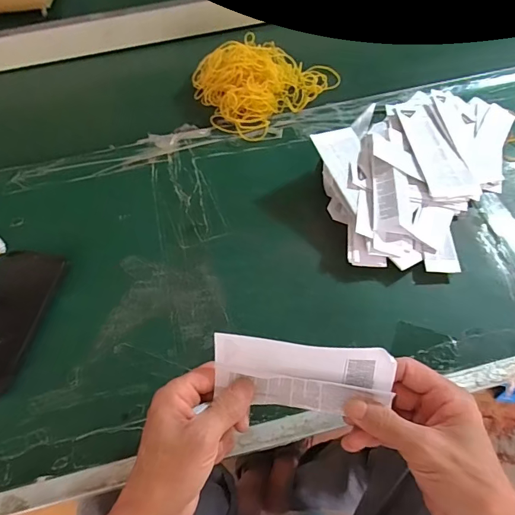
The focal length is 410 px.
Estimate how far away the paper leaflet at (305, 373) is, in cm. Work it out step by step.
Edge pixels: (214, 367), (393, 385)
True span ≈ 14.5 cm
Span in the image = √((393 − 214)² + (385 − 367)²) = 180 px
Distance = focal length × true span ÷ span in the image = 410 × 14.5 ÷ 180 = 33.0 cm
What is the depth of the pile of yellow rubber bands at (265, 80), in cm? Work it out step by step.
Edge pixels: (225, 132), (322, 65)
True span ≈ 17.3 cm
Span in the image = √((322 − 225)² + (132 − 65)²) = 118 px
Distance = focal length × true span ÷ span in the image = 410 × 17.3 ÷ 118 = 60.1 cm
